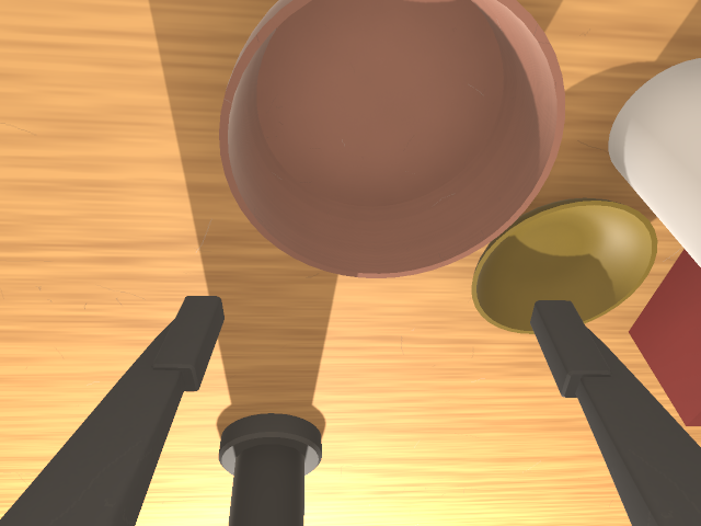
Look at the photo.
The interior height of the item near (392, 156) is 46 mm.
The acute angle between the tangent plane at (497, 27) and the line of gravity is 20 deg.
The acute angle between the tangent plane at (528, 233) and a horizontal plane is 0 deg.
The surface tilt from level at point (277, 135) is 0 deg.
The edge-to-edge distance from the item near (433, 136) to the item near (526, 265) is 28 mm.
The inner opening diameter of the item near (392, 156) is 131 mm.
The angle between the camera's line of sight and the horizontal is 48 deg.
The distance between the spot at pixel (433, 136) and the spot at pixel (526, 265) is 120 mm.
